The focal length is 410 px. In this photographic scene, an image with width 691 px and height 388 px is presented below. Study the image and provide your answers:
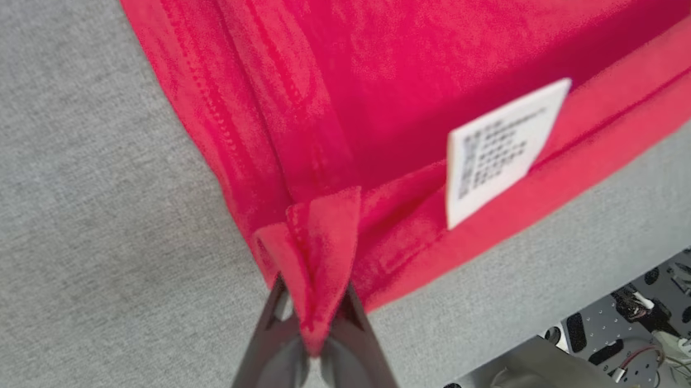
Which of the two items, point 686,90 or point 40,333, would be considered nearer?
point 40,333

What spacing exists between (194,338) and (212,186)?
6.1cm

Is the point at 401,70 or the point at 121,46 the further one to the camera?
the point at 401,70

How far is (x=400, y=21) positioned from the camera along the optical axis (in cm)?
14.6

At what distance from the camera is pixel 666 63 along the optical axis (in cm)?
16.7

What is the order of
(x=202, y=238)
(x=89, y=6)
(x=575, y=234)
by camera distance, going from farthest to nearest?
(x=575, y=234)
(x=202, y=238)
(x=89, y=6)

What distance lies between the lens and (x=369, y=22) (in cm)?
14.3

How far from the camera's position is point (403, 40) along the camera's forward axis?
0.486ft

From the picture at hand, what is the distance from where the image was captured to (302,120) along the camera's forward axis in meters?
0.14

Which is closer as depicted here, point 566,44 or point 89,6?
point 89,6

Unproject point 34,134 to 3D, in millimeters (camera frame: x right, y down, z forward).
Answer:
(-97, -19, 121)

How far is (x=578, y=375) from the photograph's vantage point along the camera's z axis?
0.39 m

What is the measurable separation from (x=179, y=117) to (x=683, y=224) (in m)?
0.26

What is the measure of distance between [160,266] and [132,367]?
0.04m

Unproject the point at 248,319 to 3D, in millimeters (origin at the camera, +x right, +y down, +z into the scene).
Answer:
(-38, 50, 157)

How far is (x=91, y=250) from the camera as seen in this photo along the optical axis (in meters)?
0.13

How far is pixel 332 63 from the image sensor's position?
142 mm

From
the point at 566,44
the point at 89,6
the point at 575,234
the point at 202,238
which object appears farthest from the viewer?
the point at 575,234

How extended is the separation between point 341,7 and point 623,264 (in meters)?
0.20

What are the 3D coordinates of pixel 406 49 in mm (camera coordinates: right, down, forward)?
(22, -51, 149)

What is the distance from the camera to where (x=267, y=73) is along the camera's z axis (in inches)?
5.23

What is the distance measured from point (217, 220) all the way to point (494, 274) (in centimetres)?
12.8

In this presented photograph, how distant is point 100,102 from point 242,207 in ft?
0.18
